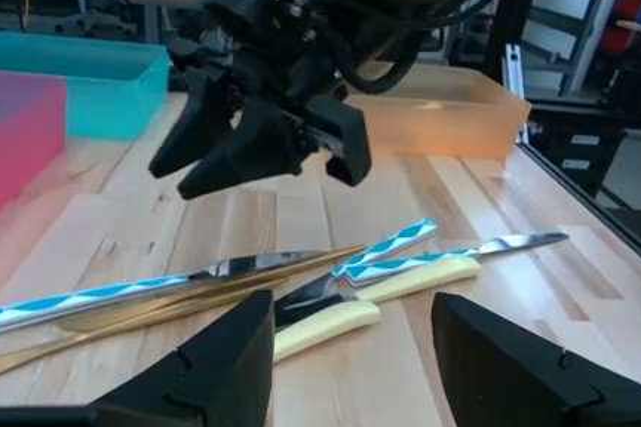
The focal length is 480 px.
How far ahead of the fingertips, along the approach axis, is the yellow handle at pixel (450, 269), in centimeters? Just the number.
22.1
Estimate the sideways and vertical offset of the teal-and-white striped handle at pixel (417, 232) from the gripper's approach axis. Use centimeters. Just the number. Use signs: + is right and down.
[7.8, 8.2]
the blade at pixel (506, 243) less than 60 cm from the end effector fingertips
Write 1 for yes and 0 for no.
1
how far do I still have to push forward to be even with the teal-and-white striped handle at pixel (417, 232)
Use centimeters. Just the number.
27.3
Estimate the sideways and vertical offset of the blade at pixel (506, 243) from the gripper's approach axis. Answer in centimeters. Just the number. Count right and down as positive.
[15.4, 9.4]
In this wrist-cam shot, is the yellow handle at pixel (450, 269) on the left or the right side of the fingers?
right
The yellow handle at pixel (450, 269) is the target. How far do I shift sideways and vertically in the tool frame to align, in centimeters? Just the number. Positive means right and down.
[9.1, 9.1]
